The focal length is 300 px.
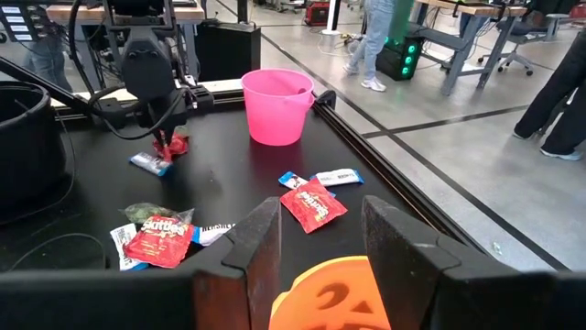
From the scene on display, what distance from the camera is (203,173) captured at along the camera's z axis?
52.8 centimetres

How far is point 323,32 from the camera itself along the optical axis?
15.739 ft

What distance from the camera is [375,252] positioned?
9.2 cm

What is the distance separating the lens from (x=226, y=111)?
0.73m

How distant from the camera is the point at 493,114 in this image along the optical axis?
2.93 m

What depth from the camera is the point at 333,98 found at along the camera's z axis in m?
0.78

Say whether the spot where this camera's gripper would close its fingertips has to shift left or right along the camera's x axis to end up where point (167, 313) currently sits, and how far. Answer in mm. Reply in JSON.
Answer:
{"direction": "left", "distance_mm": 25}

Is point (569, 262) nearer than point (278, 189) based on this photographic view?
No

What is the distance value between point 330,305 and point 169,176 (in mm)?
369

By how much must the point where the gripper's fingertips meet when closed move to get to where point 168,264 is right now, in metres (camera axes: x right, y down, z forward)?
(-0.161, 0.105, 0.249)

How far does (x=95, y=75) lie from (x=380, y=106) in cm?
232.7

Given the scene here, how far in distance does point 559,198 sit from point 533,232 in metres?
0.51

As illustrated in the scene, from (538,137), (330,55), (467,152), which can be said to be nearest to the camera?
(467,152)

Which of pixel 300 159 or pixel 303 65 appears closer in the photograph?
pixel 300 159

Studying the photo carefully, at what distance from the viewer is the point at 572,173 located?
217.8 centimetres

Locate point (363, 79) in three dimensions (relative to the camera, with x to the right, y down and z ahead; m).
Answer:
(0.833, -0.961, 3.460)

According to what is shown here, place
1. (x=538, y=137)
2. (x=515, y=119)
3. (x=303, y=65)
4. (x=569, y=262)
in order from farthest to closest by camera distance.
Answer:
(x=303, y=65) > (x=515, y=119) > (x=538, y=137) > (x=569, y=262)

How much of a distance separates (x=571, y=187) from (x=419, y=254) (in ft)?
9.01

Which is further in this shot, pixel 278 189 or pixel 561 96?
pixel 561 96

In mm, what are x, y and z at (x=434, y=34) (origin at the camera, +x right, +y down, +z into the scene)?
(1522, -1364, 3165)

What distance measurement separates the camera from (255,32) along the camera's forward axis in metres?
2.67

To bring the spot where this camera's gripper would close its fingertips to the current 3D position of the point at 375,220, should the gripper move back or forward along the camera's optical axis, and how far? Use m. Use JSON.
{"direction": "back", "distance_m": 0.018}

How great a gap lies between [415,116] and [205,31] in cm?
207.4

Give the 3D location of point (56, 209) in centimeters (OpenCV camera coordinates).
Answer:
(-35.1, 7.1, 43.8)

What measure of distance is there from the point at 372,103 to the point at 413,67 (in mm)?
965

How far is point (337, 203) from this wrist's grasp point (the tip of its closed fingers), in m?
0.37

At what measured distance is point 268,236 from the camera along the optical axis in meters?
0.08
